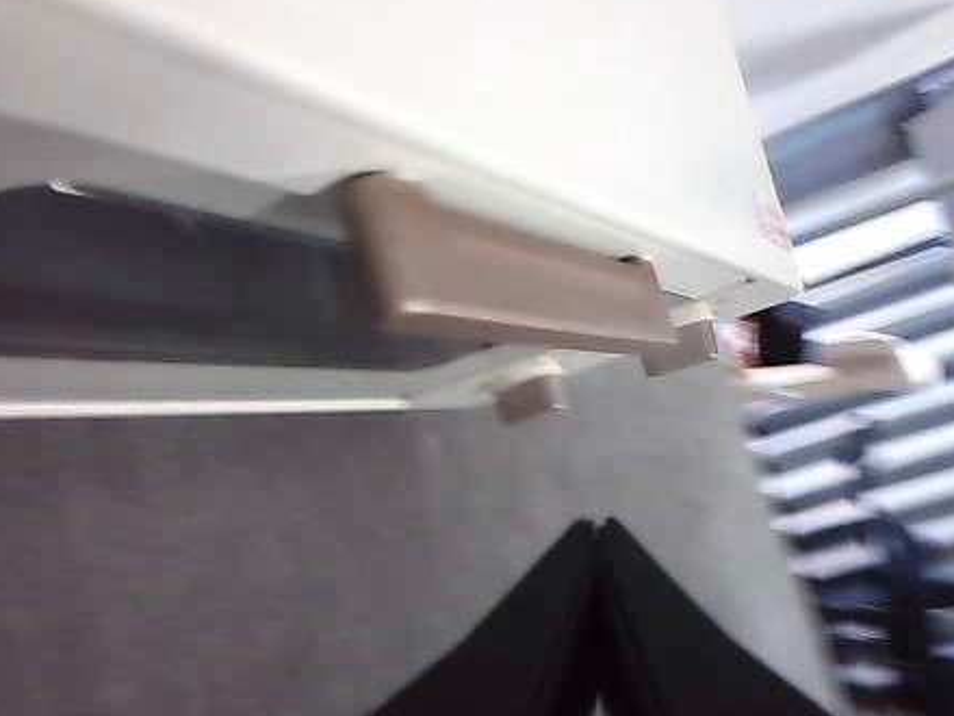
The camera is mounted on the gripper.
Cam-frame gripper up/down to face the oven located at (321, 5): Up
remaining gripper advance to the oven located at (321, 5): 0.049 meters
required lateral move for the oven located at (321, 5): Left
